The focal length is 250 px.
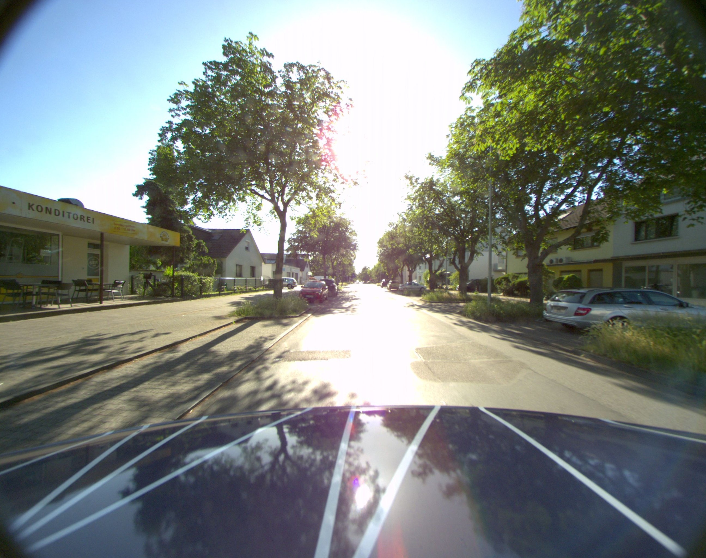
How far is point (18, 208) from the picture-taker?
680cm

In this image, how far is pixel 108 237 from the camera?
9.33m

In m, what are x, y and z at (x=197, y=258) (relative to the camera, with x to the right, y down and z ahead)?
(-12.79, -1.90, 20.24)

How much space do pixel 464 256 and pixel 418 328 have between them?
13125mm

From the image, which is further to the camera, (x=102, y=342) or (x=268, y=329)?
(x=268, y=329)

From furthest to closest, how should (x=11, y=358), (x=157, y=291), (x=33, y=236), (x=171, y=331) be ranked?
(x=157, y=291) > (x=33, y=236) > (x=171, y=331) > (x=11, y=358)

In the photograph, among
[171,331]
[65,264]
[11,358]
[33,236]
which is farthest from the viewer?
[65,264]

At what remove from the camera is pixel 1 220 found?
258 inches

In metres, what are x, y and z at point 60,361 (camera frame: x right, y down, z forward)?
(-5.27, 1.42, 4.45)

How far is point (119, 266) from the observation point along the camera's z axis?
491 inches

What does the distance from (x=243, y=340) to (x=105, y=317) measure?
562 cm

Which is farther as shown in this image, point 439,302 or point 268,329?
point 439,302

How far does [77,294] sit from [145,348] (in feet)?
23.7

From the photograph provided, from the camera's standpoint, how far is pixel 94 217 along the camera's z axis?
874 cm

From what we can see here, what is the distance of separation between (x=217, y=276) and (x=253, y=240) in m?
7.44

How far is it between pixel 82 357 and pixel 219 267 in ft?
61.1

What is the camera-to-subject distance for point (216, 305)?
12.8 meters

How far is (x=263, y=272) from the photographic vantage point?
34.8 metres

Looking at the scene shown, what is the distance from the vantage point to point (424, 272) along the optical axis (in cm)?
4992

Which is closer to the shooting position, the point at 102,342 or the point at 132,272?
the point at 102,342

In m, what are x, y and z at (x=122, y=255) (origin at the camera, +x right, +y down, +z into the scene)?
(-11.75, -1.33, 12.57)

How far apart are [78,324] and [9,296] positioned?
3221 mm

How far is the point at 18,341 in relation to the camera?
5.35 meters
